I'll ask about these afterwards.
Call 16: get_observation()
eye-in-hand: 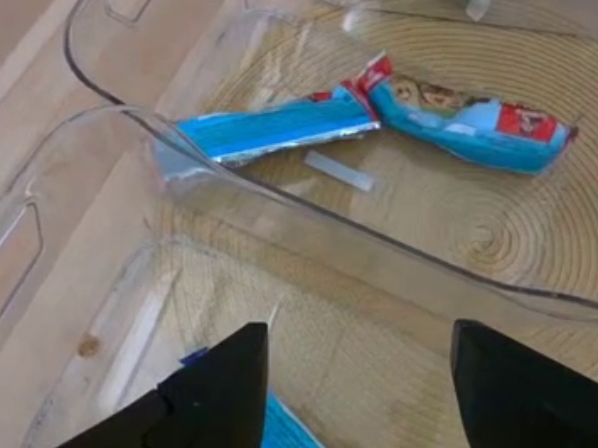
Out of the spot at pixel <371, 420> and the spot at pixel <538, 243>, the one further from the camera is the spot at pixel <538, 243>.
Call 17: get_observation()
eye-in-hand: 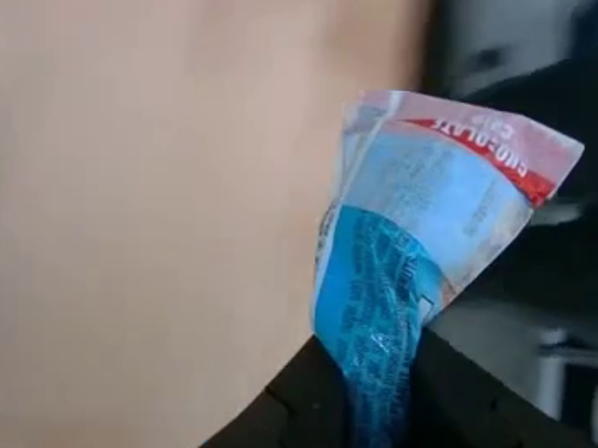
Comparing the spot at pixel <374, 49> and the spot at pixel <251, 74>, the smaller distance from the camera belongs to the spot at pixel <251, 74>.
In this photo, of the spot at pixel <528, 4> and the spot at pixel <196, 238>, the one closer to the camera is the spot at pixel <196, 238>.
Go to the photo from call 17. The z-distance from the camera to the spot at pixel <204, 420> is 16 cm.
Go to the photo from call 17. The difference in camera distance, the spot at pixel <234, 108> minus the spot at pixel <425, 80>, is -6 cm.
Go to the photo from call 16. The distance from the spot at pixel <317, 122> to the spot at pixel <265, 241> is 7 cm.
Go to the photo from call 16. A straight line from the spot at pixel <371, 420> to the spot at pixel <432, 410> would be 3 cm long.
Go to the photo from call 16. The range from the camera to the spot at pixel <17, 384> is 26 cm.
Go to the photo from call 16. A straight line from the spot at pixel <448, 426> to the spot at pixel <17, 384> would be 22 cm long.
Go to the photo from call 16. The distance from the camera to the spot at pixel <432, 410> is 28 cm.
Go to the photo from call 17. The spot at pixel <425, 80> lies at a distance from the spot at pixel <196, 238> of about 13 cm.
